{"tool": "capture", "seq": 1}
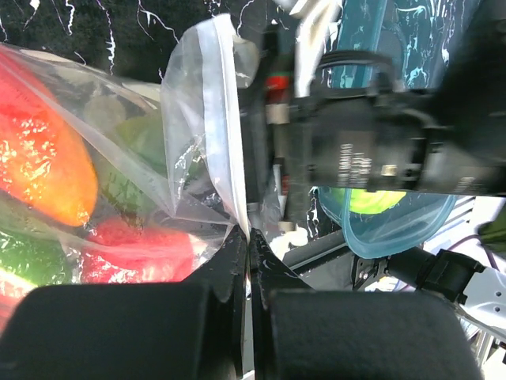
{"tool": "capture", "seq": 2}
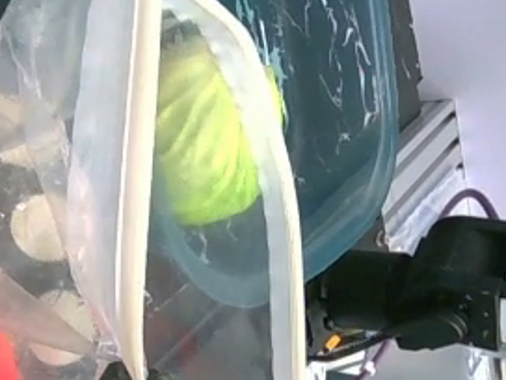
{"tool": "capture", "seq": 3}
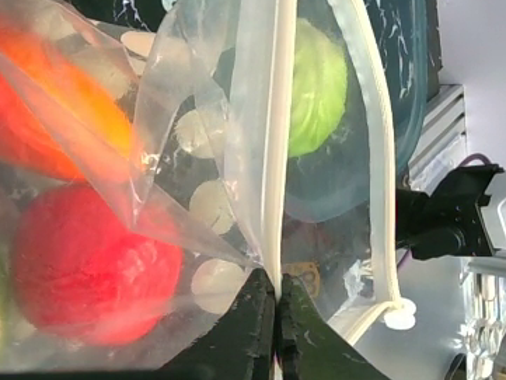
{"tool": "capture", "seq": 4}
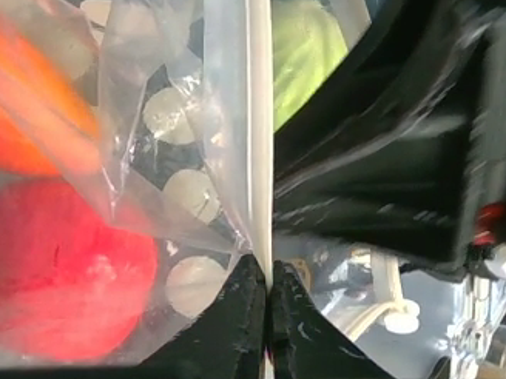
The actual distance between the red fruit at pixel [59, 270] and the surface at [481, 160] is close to 0.16m.
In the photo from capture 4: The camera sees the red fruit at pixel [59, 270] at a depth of 0.24m.
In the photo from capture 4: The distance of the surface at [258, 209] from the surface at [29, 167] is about 0.13m.
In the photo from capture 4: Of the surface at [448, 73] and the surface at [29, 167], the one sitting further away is the surface at [29, 167].
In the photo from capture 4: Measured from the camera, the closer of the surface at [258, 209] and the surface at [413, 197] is the surface at [258, 209].
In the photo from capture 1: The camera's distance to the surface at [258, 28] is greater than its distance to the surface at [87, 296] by 0.25m.
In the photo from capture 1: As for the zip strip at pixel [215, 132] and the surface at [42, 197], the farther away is the surface at [42, 197].
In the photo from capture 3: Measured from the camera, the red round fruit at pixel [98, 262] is 0.24m away.
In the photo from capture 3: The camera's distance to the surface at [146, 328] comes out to 0.25m.
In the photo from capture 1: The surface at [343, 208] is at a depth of 0.31m.
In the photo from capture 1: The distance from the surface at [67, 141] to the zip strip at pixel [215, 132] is 0.15m.
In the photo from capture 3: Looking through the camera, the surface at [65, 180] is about 0.24m away.
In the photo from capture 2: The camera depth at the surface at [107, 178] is 0.14m.
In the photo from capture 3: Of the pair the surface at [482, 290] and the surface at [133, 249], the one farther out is the surface at [482, 290].
